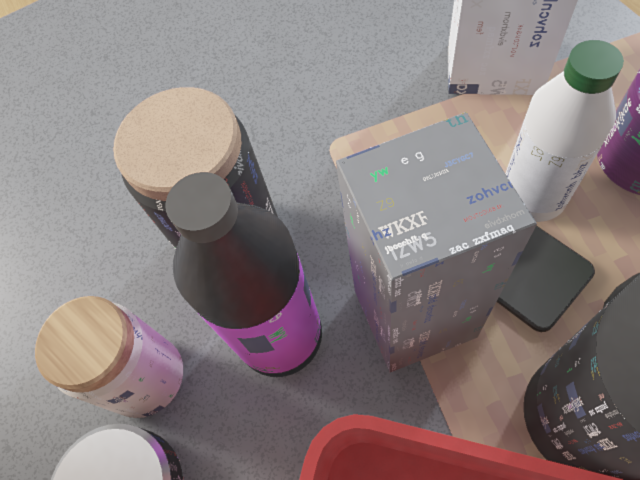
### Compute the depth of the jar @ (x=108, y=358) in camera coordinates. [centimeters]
About 33.7 cm.

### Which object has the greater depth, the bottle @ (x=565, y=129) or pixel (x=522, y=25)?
Pixel (x=522, y=25), I'd say.

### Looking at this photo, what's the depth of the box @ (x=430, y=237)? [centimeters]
25.7 cm or so.

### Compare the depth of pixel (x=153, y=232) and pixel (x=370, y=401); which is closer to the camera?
Pixel (x=370, y=401) is closer.

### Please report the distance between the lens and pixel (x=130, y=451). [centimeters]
About 38.2 cm from the camera.

